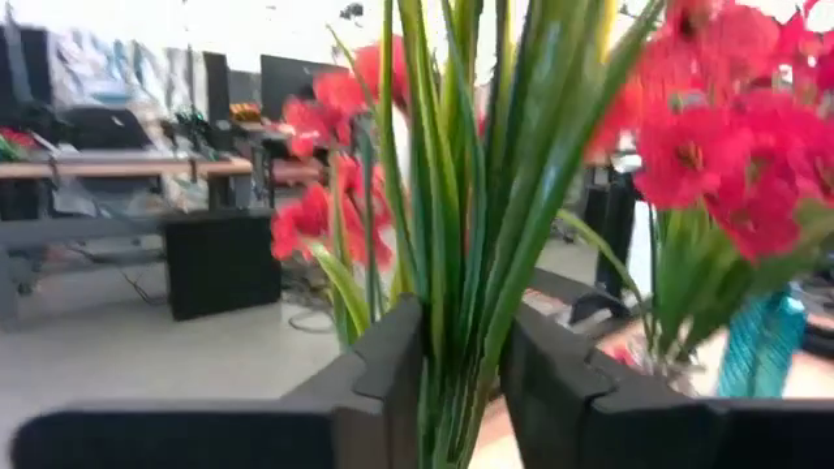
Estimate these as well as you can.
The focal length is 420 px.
wrist-cam TCP alignment to the blue vase = 312 millimeters to the right, 160 millimeters down
TCP to the blue vase along tool axis = 242 millimeters
